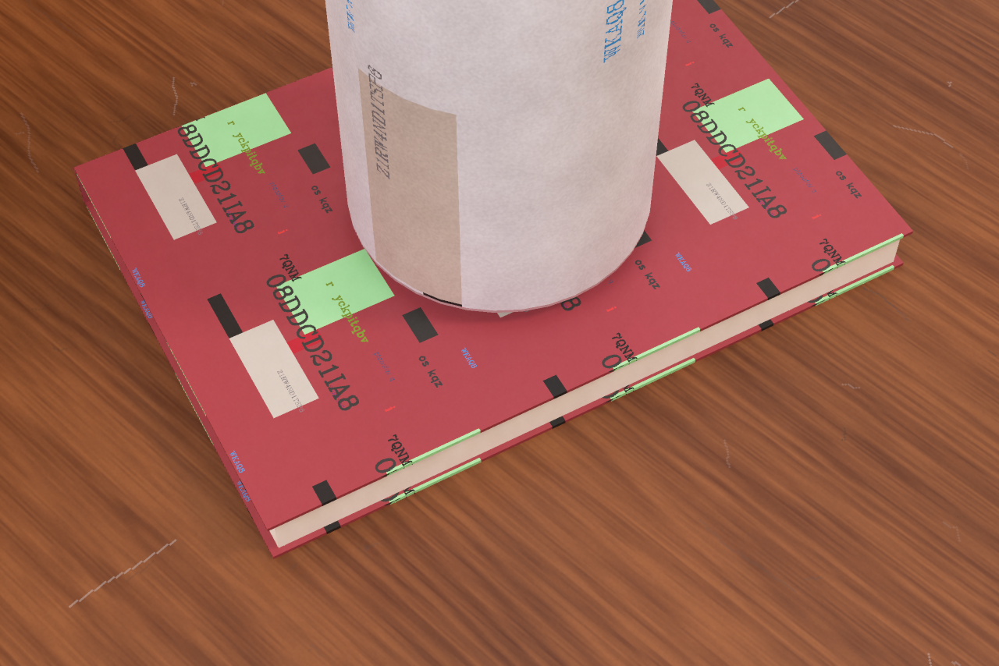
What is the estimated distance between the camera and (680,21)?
0.475 m

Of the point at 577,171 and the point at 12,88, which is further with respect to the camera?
the point at 12,88

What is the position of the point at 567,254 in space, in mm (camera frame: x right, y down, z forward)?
(15, -18, 403)

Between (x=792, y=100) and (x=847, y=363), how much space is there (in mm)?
74

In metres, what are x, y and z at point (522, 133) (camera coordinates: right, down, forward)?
(0.005, -0.041, 0.365)

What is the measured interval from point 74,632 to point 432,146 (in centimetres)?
13.1

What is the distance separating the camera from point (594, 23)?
0.345 m

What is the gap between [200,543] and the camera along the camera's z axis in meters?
0.401

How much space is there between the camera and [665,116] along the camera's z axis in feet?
1.496

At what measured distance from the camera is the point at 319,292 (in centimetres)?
42.4

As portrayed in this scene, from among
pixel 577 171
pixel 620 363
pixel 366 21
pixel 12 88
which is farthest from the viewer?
pixel 12 88

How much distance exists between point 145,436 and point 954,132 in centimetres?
22.3

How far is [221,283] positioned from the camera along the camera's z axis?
1.396ft

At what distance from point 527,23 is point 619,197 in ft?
0.229

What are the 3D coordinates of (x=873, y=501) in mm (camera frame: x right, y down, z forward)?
(85, 38, 407)

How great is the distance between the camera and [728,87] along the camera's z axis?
1.514ft

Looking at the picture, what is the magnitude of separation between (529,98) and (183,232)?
4.56 inches

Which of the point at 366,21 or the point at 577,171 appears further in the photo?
the point at 577,171

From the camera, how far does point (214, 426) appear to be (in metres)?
0.402

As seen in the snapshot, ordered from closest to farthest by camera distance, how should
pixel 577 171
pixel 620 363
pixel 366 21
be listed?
pixel 366 21, pixel 577 171, pixel 620 363

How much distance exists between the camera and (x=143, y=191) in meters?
0.442

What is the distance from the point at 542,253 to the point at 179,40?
5.82 inches

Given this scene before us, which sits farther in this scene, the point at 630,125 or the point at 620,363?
the point at 620,363
